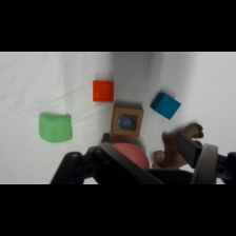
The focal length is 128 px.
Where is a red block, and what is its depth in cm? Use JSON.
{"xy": [103, 91], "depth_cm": 34.5}
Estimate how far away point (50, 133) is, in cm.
37.7
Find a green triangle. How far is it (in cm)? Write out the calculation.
Pixel: (55, 126)
Opposite edges: (55, 114), (55, 142)
Size in pixels = 142 - 114 = 28 px
True size ~ 8.8 cm
Distance from the camera = focal length * true size / size in pixels = 128 * 8.8 / 28 = 40.2 cm
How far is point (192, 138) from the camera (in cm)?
43.2
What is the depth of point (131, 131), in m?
0.391
